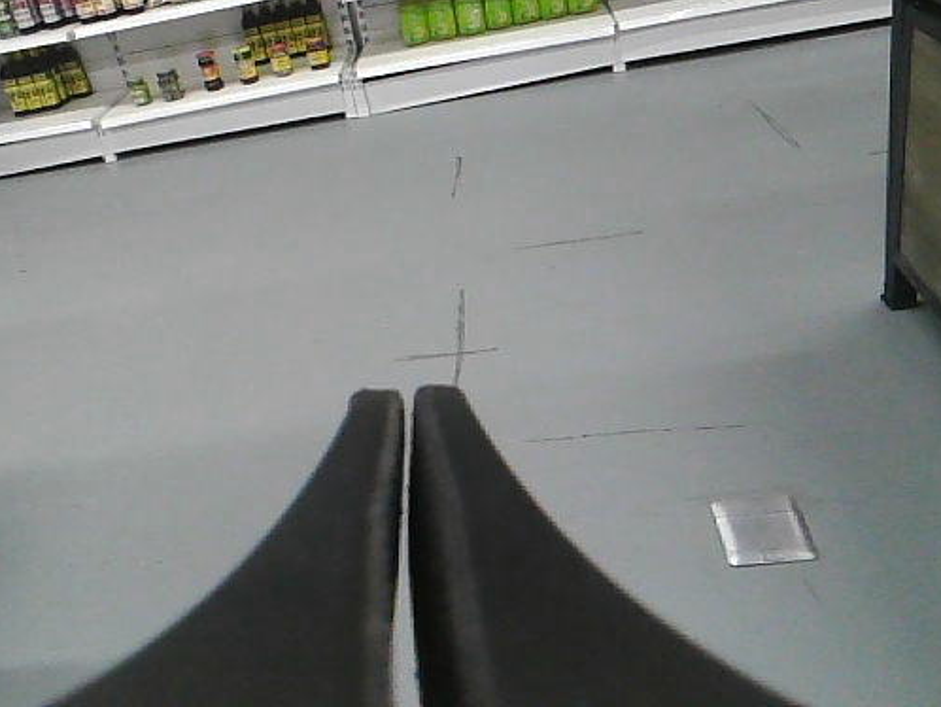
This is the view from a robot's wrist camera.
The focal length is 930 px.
**Question:** Quick check: is the floor plate located at (764, 530) too wide for fingers that open to 300 mm?
Options: No | Yes
**Answer:** No

**Question:** To sit in the horizontal centre of the image, should the floor plate located at (764, 530) move right or left?
Options: right | left
**Answer:** left

